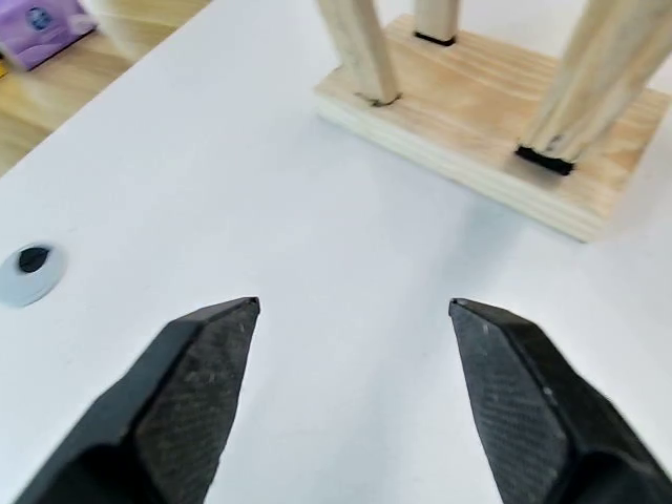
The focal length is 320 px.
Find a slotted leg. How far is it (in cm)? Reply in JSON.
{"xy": [437, 16], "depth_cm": 26.8}
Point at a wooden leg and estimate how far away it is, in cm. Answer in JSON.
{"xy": [610, 25], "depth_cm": 13.3}
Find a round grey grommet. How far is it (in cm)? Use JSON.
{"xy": [32, 272], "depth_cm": 25.4}
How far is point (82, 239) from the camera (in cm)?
26.4
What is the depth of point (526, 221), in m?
0.227
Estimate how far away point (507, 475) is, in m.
0.066
